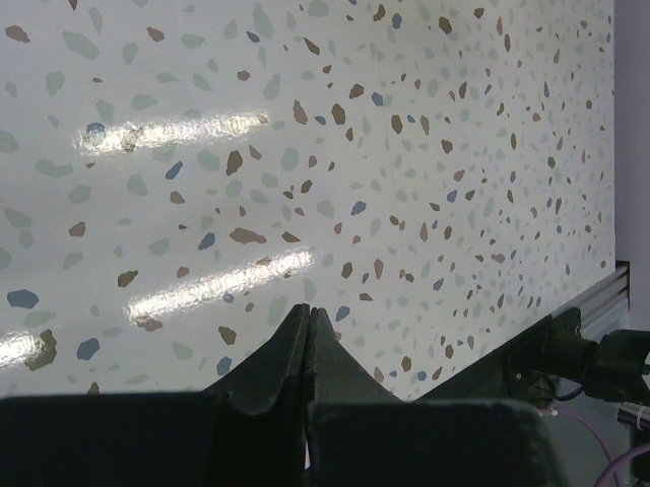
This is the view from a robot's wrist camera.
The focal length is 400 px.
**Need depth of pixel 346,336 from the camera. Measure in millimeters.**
389 millimeters

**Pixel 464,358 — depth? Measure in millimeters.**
496 millimeters

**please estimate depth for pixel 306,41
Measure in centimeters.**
33.4 centimeters

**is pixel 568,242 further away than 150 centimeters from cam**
No

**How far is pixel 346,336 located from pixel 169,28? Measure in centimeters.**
29.6 centimeters

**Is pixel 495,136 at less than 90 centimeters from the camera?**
Yes

